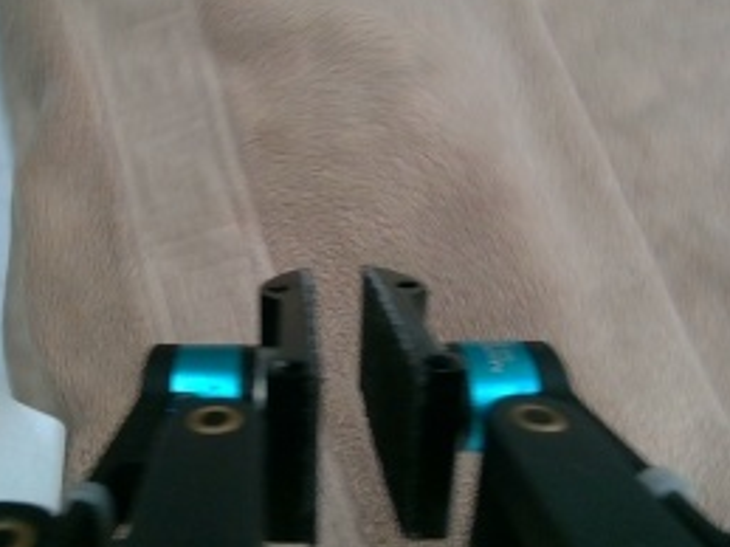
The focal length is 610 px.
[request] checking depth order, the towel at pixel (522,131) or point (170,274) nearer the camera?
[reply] point (170,274)
